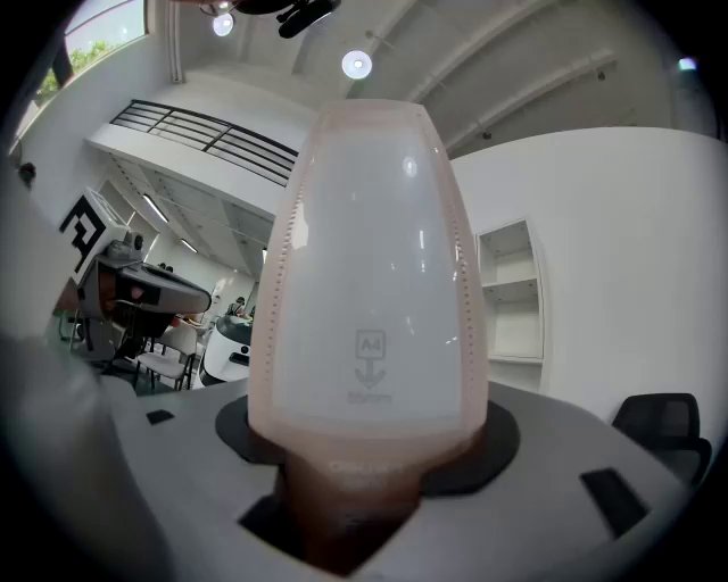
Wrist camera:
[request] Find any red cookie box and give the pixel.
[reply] Not in view
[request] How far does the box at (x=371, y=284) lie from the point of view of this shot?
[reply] Approximately 70 mm
